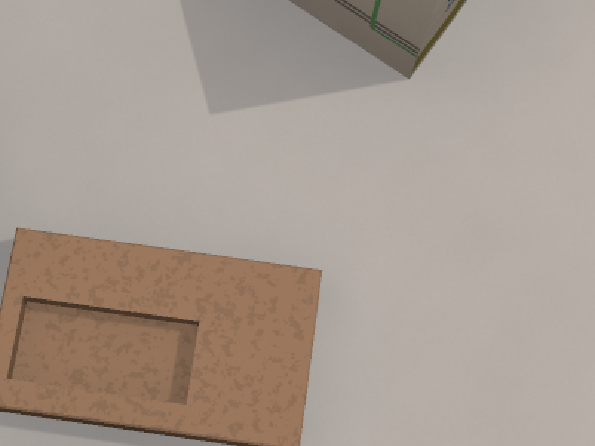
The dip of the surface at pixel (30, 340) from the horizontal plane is 0°.
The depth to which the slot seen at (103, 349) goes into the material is 0.2 inches.
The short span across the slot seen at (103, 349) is 0.8 inches.
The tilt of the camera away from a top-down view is 16°.
